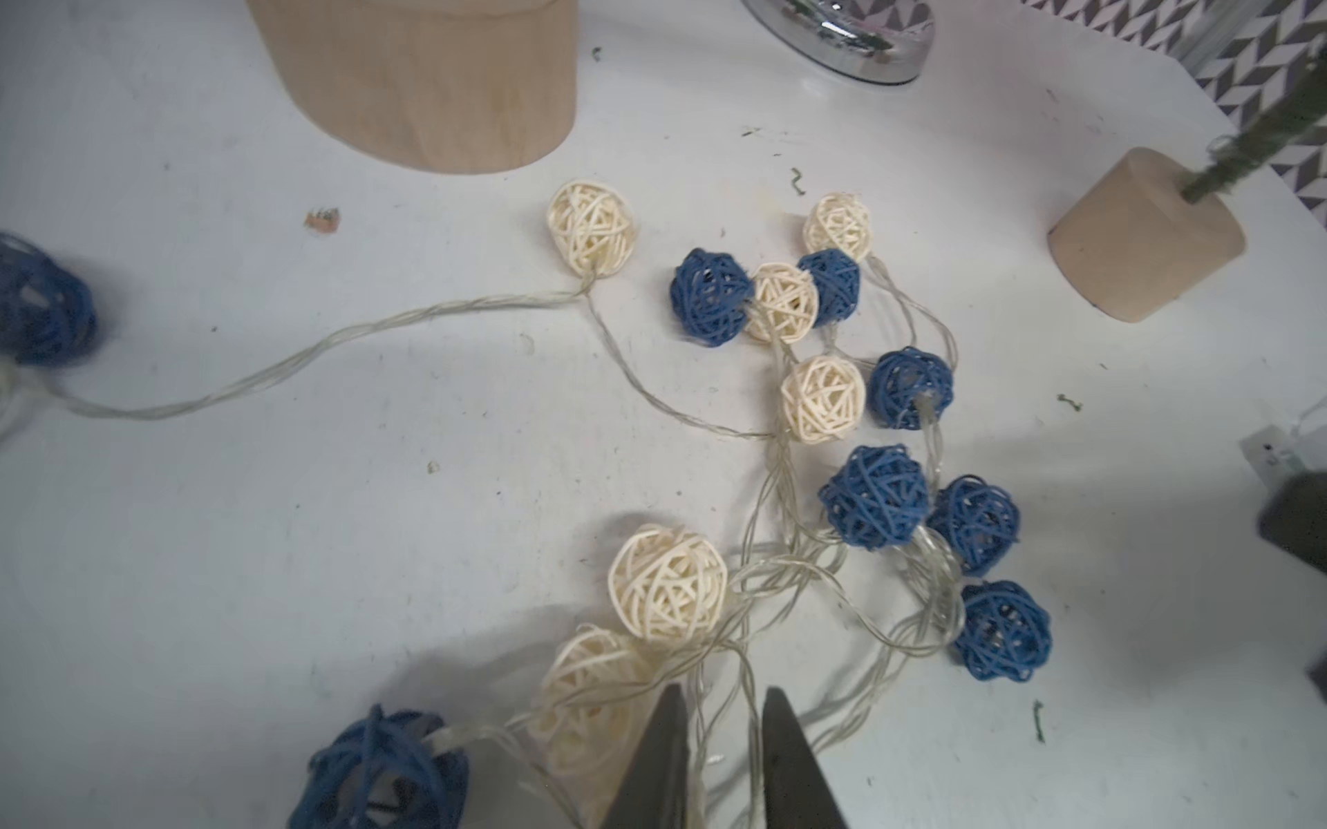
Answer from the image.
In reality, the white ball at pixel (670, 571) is 3 cm wide.
